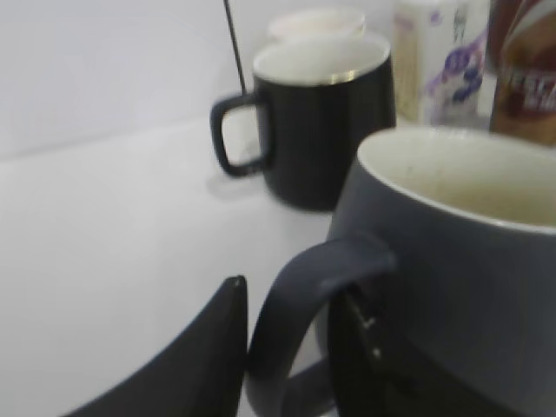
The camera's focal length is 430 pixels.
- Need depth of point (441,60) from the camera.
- 309mm
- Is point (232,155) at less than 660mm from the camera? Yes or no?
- Yes
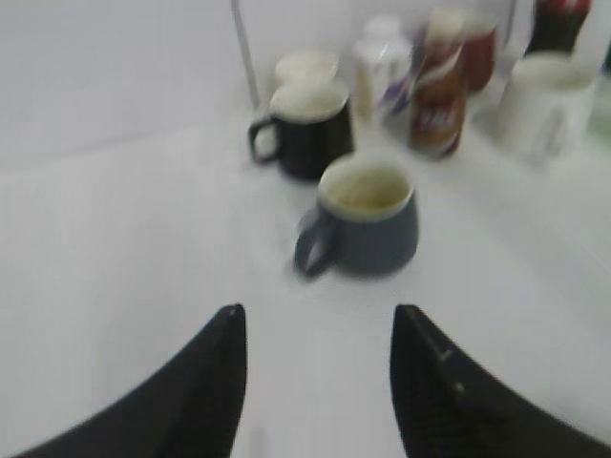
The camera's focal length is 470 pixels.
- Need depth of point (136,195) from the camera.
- 529mm
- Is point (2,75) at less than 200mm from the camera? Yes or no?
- No
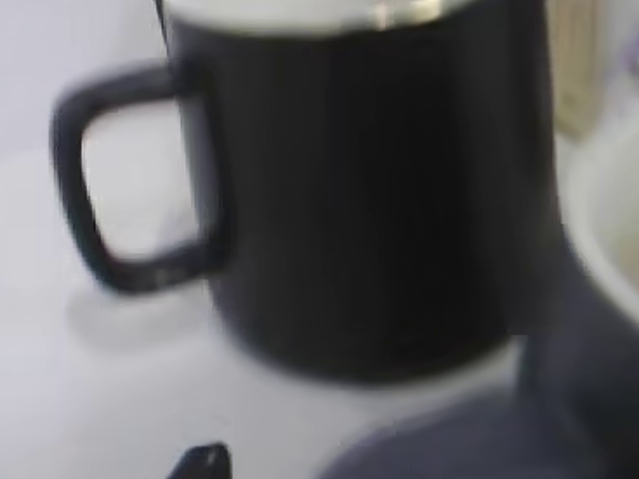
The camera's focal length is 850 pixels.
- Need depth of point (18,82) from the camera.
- 322mm
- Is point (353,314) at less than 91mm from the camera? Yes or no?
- No
